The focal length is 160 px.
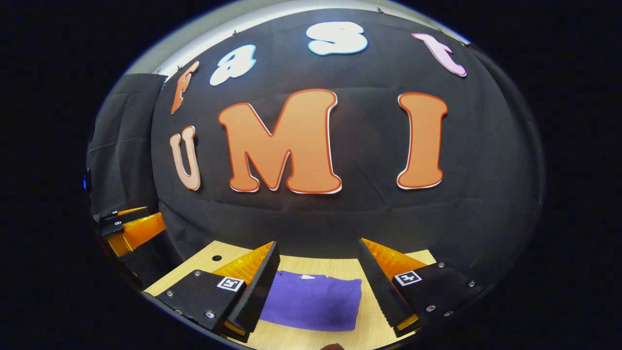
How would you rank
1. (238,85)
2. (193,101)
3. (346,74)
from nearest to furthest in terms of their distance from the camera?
(346,74)
(238,85)
(193,101)

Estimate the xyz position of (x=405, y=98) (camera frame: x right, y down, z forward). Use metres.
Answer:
(0.233, -0.228, 0.287)

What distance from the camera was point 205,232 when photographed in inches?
25.55

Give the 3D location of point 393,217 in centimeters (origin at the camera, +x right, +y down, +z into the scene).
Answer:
(25.8, 13.5, 42.7)

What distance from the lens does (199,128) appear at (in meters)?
0.432

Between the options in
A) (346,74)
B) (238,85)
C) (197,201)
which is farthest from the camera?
(197,201)

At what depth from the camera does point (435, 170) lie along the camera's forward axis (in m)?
0.340

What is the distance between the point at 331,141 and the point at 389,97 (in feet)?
0.654

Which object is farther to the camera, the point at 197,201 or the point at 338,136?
the point at 197,201

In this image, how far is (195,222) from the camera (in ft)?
2.099

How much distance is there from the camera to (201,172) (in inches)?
19.75

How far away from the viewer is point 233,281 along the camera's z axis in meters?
0.064

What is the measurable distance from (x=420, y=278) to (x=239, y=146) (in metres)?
0.491

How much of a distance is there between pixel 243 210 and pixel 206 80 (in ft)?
1.984

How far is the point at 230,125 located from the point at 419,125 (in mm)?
531

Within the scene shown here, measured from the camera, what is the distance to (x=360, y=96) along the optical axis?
12.30 inches

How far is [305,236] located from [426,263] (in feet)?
1.759

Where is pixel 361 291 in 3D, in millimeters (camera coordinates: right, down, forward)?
(169, 430, 373)

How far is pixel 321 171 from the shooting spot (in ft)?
1.325

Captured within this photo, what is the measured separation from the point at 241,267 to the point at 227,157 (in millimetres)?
449

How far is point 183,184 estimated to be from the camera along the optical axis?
0.562 metres

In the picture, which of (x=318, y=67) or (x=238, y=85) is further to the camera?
(x=238, y=85)

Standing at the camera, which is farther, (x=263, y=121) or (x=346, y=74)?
(x=263, y=121)
